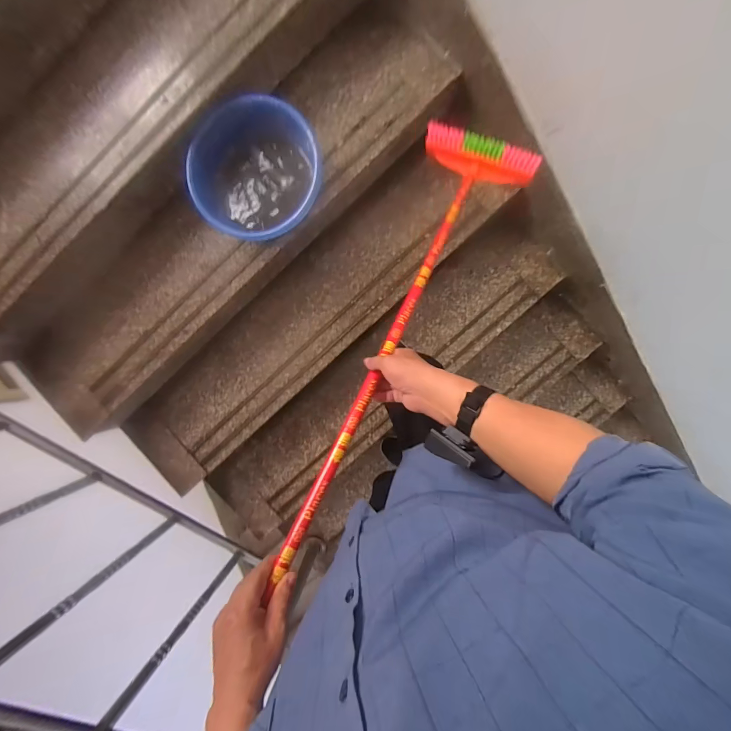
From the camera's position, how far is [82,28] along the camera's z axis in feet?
2.45

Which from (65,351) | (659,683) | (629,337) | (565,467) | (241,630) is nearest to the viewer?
(659,683)

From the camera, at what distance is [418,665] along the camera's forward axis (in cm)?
20.8

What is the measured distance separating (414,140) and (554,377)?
0.93 metres

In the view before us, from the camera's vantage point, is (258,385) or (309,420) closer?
(258,385)

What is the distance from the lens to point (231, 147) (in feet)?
2.76

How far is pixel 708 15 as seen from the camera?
64.0 centimetres

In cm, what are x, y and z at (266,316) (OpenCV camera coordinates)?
(-30.0, -14.8, 105.1)

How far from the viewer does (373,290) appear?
3.400 ft

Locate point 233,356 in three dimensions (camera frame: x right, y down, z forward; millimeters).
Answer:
(-410, -27, 1080)

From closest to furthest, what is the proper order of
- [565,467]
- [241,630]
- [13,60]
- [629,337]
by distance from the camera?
[565,467]
[241,630]
[13,60]
[629,337]

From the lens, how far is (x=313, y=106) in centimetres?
87.9

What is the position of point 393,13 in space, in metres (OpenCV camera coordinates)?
(0.067, -0.860, 0.849)

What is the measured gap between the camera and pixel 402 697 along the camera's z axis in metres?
0.20

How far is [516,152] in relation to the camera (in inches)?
27.87

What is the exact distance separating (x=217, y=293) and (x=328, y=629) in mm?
851

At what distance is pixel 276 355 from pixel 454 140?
0.73 meters

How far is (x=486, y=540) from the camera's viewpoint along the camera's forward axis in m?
0.31

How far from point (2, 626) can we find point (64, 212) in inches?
34.46

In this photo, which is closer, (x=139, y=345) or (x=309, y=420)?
(x=139, y=345)

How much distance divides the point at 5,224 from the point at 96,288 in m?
0.21

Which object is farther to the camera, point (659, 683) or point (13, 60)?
point (13, 60)

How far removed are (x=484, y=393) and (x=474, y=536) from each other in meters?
0.17
